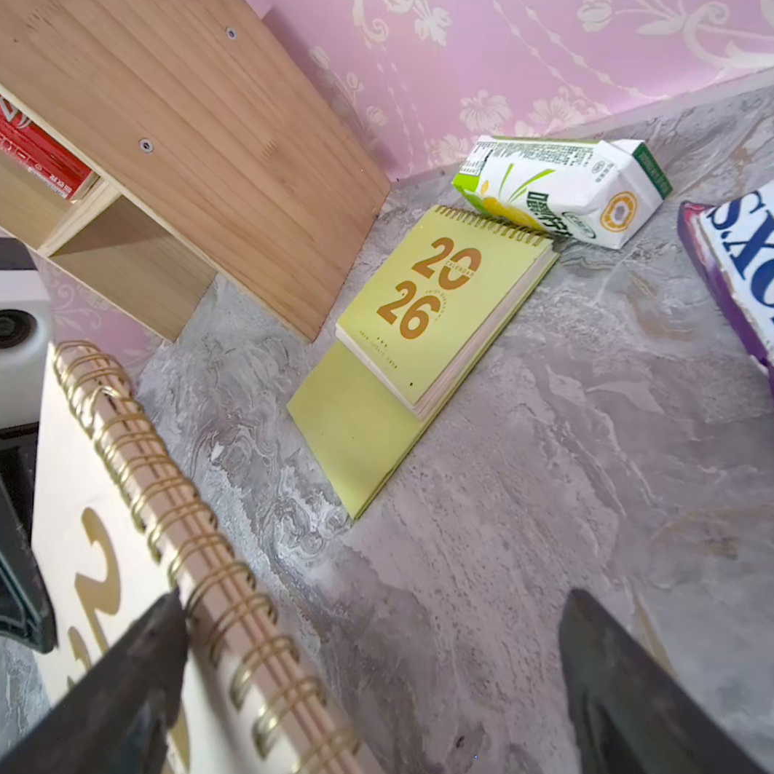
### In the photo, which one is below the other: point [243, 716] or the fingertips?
Point [243, 716]

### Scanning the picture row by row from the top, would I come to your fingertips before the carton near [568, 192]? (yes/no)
No

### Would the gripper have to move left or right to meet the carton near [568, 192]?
right

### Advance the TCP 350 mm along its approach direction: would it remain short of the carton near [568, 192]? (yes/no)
No

